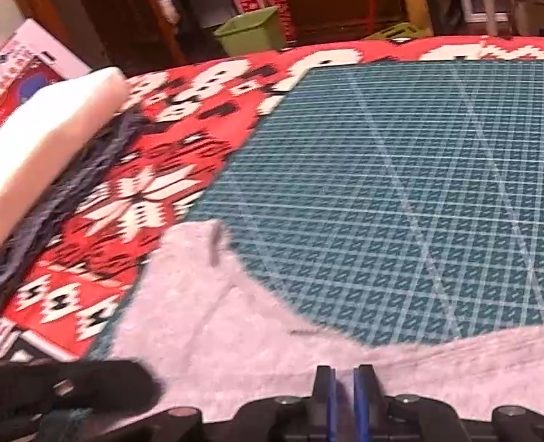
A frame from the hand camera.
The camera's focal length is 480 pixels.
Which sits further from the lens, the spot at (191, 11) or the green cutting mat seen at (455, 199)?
spot at (191, 11)
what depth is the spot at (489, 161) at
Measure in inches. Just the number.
9.8
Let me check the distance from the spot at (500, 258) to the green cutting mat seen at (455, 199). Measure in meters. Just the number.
0.049
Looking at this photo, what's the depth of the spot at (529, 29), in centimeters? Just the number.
140.9
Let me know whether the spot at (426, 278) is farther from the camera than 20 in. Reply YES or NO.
NO
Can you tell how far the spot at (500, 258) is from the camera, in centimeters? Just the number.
19.5
